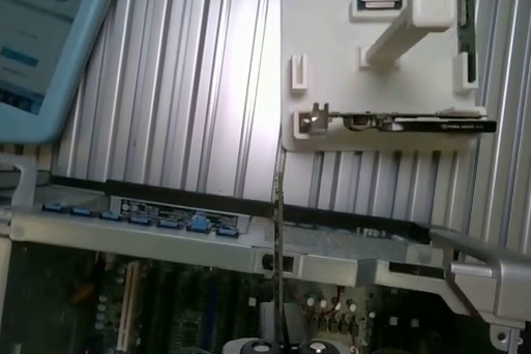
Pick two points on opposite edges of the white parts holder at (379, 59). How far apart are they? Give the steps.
Physical size ≈ 18.3 cm
Opposite edges: (282, 48), (460, 45)
Apparent size = sqrt((460 - 282)^2 + (48 - 45)^2) = 178 px
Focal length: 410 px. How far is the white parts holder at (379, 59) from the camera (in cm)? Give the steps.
Depth = focal length * physical size / apparent size = 410 * 18.3 / 178 = 42.2 cm
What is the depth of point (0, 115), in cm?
39.6
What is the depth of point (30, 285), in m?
0.293
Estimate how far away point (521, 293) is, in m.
0.251
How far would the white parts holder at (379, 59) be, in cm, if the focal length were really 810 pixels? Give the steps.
Depth = focal length * physical size / apparent size = 810 * 18.3 / 178 = 83.3 cm
